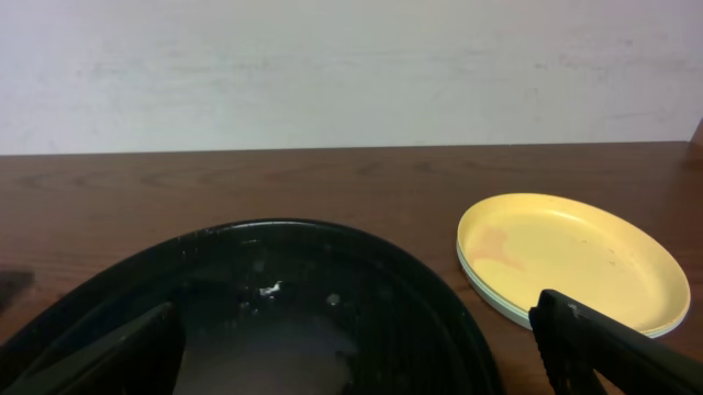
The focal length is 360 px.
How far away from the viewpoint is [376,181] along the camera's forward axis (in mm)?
506

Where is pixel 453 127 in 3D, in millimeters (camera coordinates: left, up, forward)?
(-173, 113, 590)

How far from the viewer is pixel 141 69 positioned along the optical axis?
0.557 meters

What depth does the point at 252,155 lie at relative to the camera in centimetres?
60.0

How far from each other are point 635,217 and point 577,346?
435 mm

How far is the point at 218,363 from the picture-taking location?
264 mm

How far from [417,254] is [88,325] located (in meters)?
0.303

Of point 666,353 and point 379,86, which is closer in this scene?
point 666,353

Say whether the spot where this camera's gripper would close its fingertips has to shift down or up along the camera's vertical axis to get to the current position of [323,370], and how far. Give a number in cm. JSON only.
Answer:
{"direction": "down", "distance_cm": 9.1}

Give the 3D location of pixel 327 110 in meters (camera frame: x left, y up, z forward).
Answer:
(0.033, 0.140, 0.581)

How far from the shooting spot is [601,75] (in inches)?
21.34

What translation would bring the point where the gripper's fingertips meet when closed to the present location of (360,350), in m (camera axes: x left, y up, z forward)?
(-0.010, -0.082, 0.175)

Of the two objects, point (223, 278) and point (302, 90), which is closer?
point (223, 278)

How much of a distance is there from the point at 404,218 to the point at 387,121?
0.724ft

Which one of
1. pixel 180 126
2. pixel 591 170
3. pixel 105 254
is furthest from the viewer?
pixel 180 126

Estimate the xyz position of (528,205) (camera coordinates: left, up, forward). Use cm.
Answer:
(-20.2, -1.1, 39.8)

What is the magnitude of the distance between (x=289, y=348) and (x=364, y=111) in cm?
40.5

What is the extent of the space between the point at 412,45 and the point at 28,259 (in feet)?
1.805

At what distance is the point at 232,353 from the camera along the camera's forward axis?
10.65 inches

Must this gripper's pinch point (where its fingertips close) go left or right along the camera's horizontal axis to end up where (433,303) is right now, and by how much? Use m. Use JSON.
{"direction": "right", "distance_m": 0.070}

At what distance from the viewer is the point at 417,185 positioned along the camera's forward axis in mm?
490

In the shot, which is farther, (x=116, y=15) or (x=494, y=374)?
(x=116, y=15)

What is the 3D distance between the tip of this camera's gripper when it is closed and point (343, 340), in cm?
19.9

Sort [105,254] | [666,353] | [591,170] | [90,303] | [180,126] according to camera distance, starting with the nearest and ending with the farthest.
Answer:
1. [666,353]
2. [90,303]
3. [105,254]
4. [591,170]
5. [180,126]

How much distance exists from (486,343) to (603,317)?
7.73 inches

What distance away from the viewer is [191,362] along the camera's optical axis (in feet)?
0.870

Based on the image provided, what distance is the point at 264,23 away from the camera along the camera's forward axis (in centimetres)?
51.9
